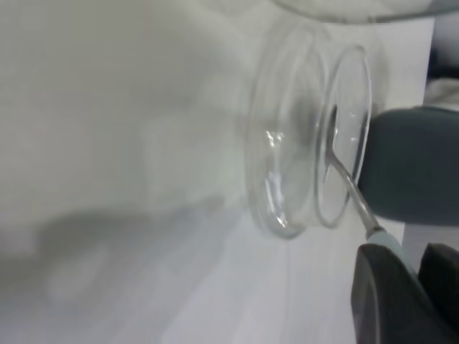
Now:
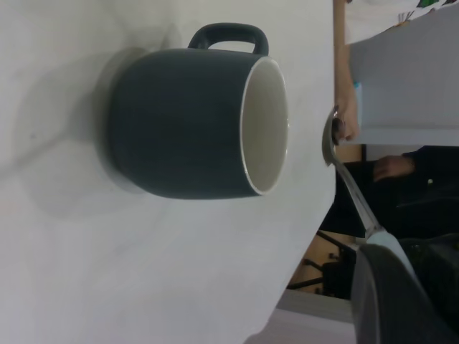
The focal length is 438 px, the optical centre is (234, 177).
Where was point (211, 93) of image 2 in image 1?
out of view
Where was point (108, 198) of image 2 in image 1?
[349, 202]
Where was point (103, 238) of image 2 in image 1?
[342, 232]
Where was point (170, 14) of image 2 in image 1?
[386, 93]
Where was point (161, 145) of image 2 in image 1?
[417, 165]
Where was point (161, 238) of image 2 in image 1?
[351, 259]
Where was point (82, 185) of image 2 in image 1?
[346, 183]
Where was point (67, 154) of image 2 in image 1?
[348, 155]
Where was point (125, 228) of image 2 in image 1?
[346, 234]
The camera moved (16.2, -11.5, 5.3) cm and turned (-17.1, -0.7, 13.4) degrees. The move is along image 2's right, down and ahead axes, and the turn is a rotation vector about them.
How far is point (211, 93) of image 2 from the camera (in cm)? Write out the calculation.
Match in image 1: out of view, so can't triangulate
Depth by eye ≈ 23.3 cm
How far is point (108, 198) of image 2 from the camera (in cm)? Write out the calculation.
Match in image 1: (349, 202)
Lens distortion: small
Corrected for the turn = (349, 202) rotated by (17.1, 0.7, -13.4) degrees = (346, 41)
Parallax in x = 346 - 108 = 238 px
Pixels from centre = 346 - 234 = 112 px
Depth = (focal length · move right - pixels from centre · move ahead) / parallax = (438 · 16.2 - 112 · 5.3) / 238 = (7095.6 - 593.6) / 238 = 6502 / 238 = 27.3 cm
